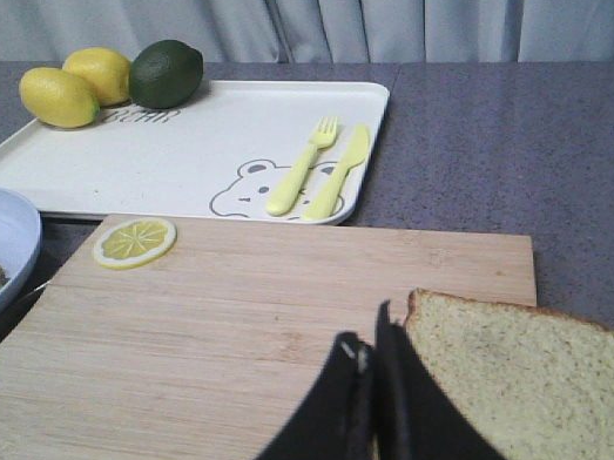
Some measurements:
Could you work out how far sideways the hand needs to shift to line up with the bread at x=580, y=404? I need it in centimetres. A rough figure will do. Use signs: + is right. 10
Could you work out how far sideways the hand needs to shift to line up with the wooden cutting board at x=142, y=384? I need it in centimetres. A rough figure will do. Use signs: + is right. -13
How far away along the pointing direction is the bread at x=580, y=404 from the gripper fingertips? I need it in centimetres. A rough figure will do. 13
distance camera the wooden cutting board at x=142, y=384
I need it in centimetres. A rough figure will do. 33
